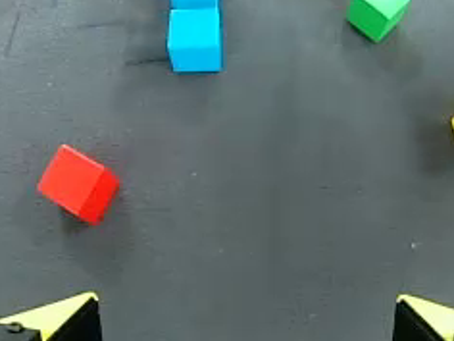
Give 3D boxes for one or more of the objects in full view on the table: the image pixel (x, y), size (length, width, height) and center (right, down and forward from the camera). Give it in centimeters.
red cube: [72, 180], [3.5, 3.0, 2.8], [-8.2, 1.0, 22.0] cm
blue cube: [195, 35], [3.1, 3.0, 2.9], [-1.9, -7.9, 24.6] cm

